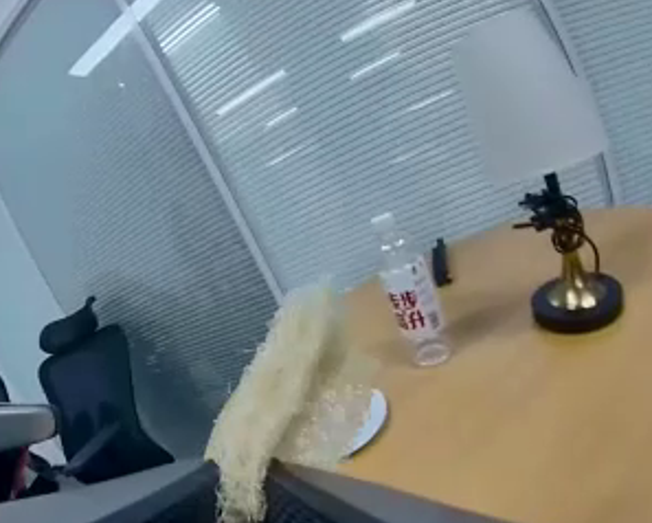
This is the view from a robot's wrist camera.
1. Can you tell how far the scrubber @ 282,376 is from the camera, in centimeters? Answer in JSON.
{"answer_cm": 11.0}
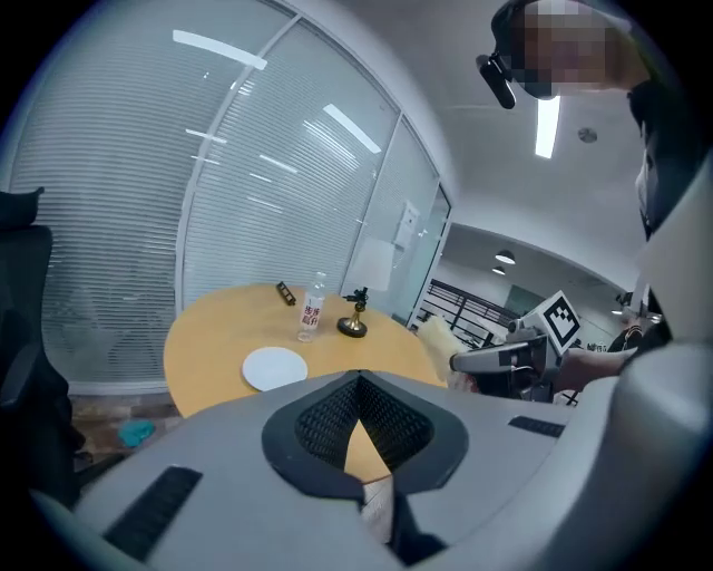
2. Can you tell how far the plate @ 273,367 is from the camera, in centimeters? Answer in JSON.
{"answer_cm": 36.2}
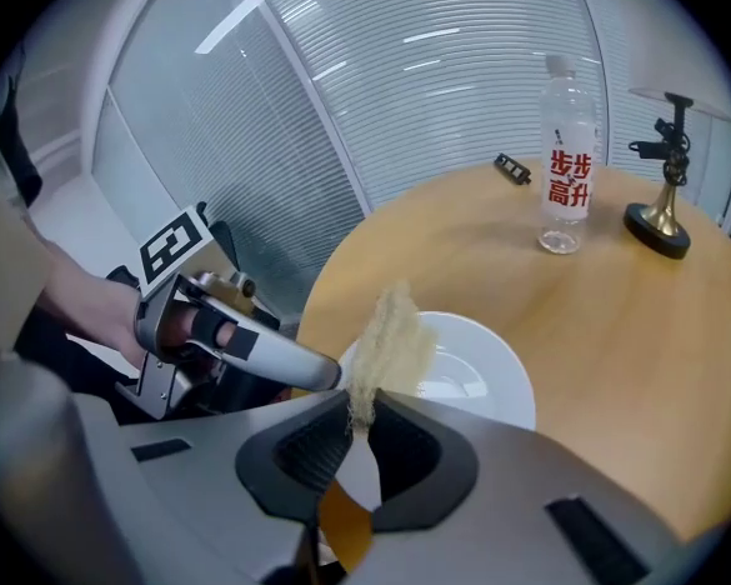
3. Can you tell how far the surface at 333,261 is from the camera, in centimeters? Answer in JSON.
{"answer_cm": 39.2}
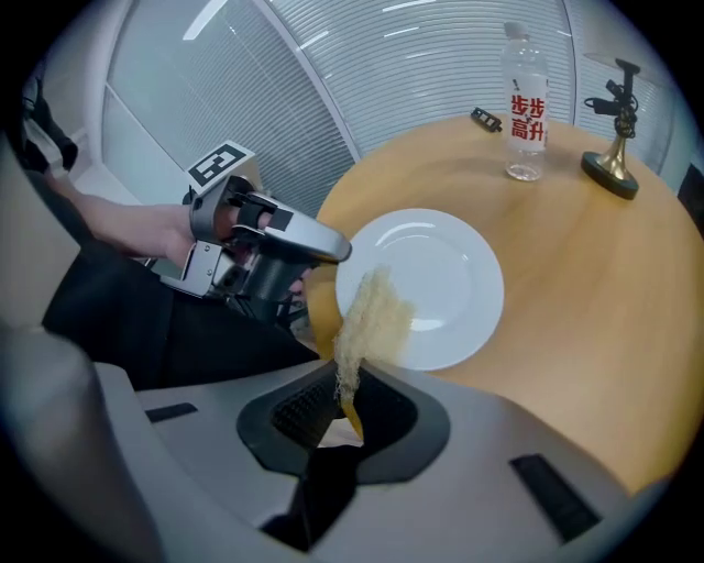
4. Can you tell how far the surface at 272,287 is from the camera, in centimeters? Answer in JSON.
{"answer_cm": 16.3}
